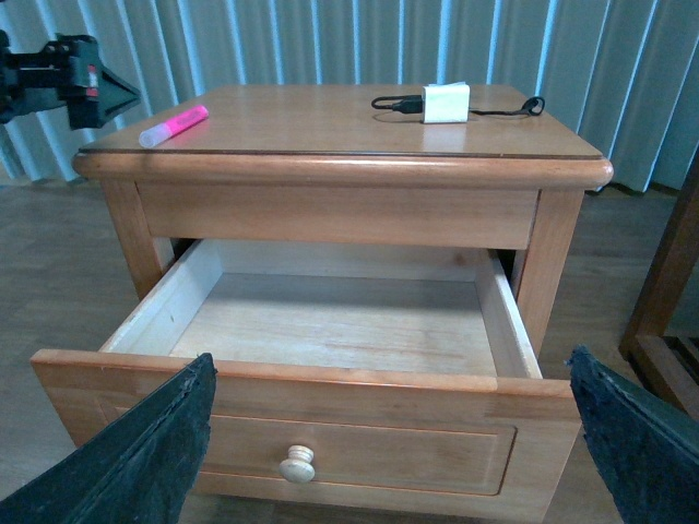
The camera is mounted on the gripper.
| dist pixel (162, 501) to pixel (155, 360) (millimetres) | 236 |
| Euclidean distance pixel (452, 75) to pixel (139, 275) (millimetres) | 1255 |
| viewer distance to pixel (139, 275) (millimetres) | 471 |
